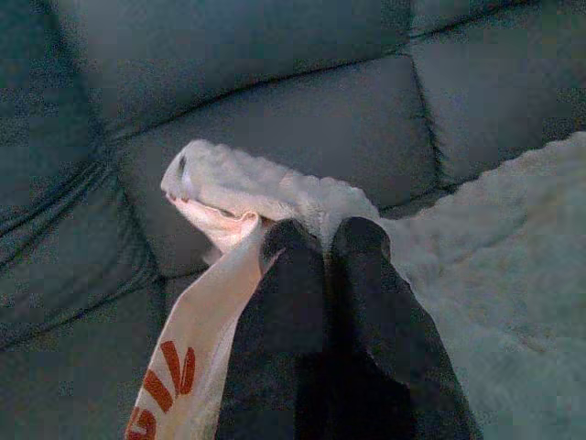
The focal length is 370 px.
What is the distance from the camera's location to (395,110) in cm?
60.9

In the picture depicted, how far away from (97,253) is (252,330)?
55.9 centimetres

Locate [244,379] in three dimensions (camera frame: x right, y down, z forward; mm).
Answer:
(-8, 24, 57)

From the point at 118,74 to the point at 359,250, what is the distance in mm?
527

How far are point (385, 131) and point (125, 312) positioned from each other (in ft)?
1.60

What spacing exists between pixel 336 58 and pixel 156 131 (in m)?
0.29

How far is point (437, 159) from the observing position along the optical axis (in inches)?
25.36

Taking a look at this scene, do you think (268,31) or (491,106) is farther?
(491,106)

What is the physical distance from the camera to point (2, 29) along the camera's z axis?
0.43 m

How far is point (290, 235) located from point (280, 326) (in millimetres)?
30

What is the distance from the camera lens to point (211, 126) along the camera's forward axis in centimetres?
55.6

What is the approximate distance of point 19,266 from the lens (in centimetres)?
50.4

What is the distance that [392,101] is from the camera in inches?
23.89

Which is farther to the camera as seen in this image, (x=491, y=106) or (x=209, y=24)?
(x=491, y=106)

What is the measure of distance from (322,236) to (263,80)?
0.51m

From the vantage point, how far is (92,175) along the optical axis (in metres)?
0.54

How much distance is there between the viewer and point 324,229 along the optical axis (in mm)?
96

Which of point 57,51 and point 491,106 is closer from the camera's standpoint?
point 57,51

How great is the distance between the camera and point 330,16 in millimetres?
531

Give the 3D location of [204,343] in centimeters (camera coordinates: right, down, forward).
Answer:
(-2.4, 3.3, 9.8)

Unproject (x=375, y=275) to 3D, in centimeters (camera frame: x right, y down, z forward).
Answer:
(1.5, 1.1, 7.0)
